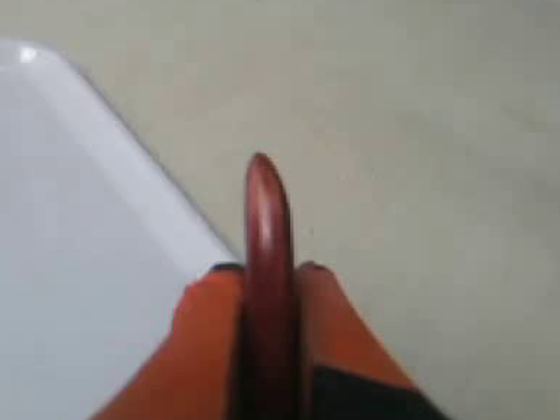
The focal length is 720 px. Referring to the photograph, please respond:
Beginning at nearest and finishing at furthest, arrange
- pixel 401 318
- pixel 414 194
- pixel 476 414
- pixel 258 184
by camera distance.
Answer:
1. pixel 258 184
2. pixel 476 414
3. pixel 401 318
4. pixel 414 194

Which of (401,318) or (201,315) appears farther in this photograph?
(401,318)

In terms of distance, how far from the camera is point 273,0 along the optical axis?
20.21 inches

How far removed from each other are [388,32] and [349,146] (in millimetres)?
164

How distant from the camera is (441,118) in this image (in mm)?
446

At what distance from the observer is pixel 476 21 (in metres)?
0.59

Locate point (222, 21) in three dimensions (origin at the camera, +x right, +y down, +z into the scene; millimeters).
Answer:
(-38, -126, 468)

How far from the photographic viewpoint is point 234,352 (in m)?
0.09

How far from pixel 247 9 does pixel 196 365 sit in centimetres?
43.5

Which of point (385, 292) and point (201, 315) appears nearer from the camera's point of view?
point (201, 315)

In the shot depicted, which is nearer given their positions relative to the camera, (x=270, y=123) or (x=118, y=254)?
(x=118, y=254)

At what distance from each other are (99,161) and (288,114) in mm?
120

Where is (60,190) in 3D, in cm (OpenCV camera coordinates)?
(-9.4, -0.8, 30.7)

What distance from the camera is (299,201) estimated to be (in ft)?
1.15

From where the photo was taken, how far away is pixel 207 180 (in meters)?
0.34

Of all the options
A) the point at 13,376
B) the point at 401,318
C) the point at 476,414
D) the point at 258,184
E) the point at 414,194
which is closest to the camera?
the point at 258,184

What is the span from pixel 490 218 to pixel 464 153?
5.5cm

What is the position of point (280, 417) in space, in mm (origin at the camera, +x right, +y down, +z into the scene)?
(0, 28, 101)

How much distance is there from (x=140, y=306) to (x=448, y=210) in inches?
6.90

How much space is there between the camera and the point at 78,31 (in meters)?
0.41

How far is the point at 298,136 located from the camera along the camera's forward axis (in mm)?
390

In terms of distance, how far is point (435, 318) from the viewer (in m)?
0.32

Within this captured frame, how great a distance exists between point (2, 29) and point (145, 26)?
0.09m
